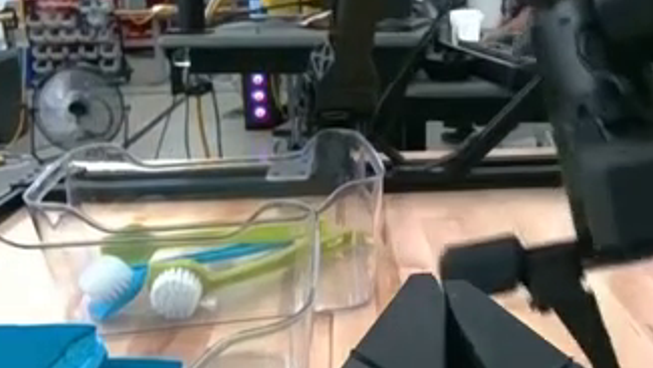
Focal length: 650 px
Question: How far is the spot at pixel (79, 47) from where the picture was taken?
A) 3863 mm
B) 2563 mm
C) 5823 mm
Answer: A

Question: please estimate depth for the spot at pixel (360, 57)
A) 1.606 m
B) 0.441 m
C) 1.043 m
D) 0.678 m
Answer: D

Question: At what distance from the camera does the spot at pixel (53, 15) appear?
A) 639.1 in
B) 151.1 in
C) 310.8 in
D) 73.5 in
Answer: B

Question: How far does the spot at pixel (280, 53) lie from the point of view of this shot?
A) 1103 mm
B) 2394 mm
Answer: A

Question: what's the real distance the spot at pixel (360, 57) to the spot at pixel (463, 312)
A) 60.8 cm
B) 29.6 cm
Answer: A

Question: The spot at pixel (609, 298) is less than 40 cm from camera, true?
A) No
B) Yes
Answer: A

